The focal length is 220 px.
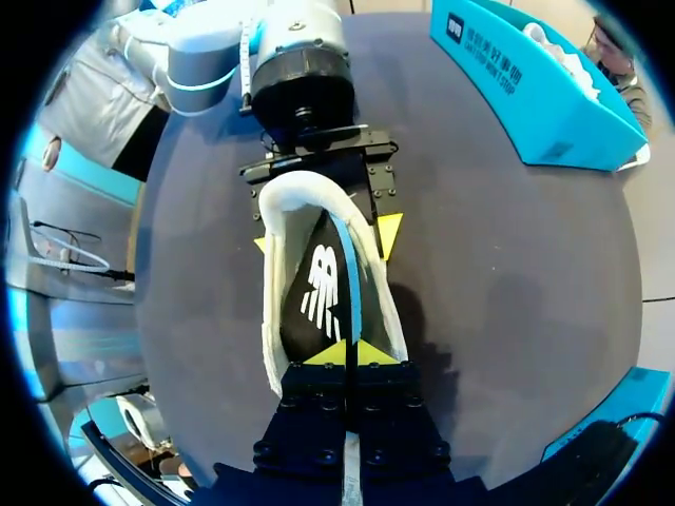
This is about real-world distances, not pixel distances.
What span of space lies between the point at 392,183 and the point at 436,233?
6.9 centimetres

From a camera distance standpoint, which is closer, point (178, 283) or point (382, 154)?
point (382, 154)

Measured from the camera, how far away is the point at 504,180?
0.665 feet

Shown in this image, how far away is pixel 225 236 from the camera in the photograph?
0.237 m

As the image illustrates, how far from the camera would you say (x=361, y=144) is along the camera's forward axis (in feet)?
0.518

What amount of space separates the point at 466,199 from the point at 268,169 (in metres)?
0.194

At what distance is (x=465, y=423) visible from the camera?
0.168m

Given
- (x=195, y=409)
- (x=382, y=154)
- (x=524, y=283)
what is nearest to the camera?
(x=382, y=154)

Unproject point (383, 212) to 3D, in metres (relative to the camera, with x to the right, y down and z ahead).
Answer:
(0.024, -0.036, 0.169)

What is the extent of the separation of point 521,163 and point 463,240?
14.7cm

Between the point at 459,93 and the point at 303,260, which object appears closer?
the point at 303,260

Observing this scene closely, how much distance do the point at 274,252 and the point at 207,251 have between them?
18.3 cm

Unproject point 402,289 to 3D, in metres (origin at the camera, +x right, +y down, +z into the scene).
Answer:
(0.046, 0.028, 0.202)

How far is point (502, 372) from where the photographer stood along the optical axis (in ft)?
0.566

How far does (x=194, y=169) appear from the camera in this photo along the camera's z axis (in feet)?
0.881

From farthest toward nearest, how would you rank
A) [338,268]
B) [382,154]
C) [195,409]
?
[195,409]
[382,154]
[338,268]

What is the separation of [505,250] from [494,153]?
12.2cm

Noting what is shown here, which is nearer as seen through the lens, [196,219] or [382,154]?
[382,154]

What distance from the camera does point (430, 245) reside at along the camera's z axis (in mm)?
204

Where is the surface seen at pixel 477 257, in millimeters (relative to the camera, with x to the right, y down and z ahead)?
(123, -1, 196)

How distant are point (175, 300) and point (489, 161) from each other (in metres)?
0.447

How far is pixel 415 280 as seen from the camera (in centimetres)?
20.1

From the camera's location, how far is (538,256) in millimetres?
185
